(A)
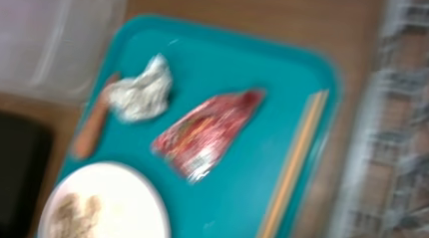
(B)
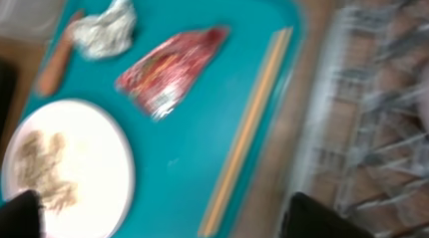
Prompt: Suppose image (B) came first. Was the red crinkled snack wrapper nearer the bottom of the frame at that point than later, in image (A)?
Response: no

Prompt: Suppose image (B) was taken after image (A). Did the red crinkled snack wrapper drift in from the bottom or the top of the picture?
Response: the bottom

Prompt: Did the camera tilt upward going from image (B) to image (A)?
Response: yes

